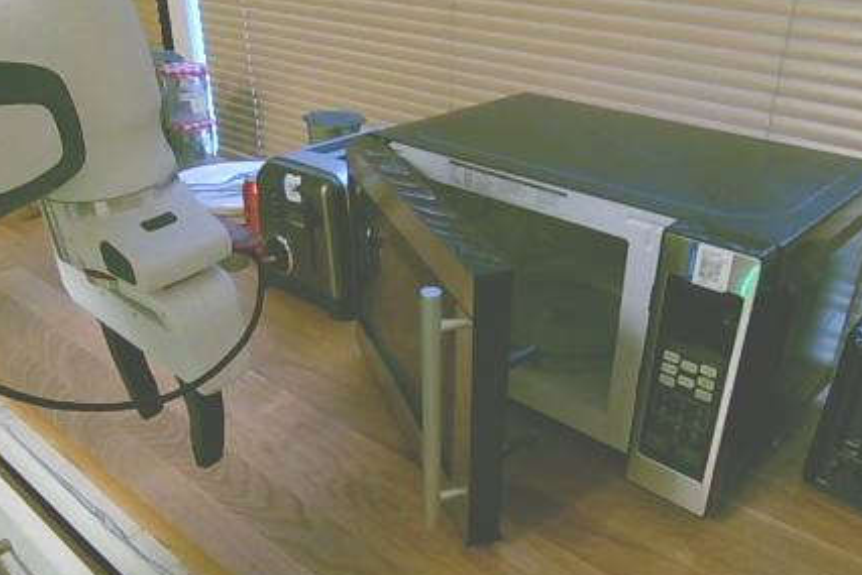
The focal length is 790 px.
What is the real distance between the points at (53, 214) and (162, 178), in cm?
6.8
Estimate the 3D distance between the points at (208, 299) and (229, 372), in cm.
5.1
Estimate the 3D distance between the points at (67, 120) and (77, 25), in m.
0.051
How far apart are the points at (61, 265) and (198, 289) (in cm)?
17.9
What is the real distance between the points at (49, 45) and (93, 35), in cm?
2.4
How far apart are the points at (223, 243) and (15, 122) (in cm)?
12.9
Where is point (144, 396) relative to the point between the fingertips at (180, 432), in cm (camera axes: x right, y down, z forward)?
-3.2, -2.8, 1.1
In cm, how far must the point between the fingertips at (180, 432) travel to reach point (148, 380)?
5.0
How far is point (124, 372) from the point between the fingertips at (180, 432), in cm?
6.5
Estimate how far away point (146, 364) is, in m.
0.627
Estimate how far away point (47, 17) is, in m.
0.412
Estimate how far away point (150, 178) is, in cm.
48.2
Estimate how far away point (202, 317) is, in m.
0.483
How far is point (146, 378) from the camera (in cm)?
63.2
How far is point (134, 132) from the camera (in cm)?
46.5
